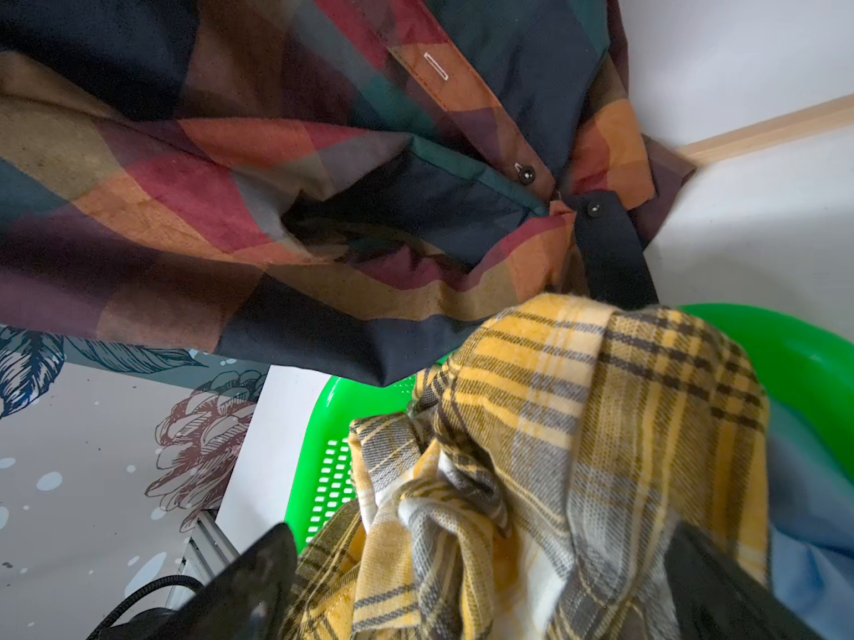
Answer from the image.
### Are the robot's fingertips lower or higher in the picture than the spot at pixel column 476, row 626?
higher

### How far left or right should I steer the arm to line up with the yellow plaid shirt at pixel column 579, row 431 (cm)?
3 cm to the right

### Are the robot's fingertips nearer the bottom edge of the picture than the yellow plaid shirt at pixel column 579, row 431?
yes

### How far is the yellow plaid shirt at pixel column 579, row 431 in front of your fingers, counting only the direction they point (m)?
0.04 m

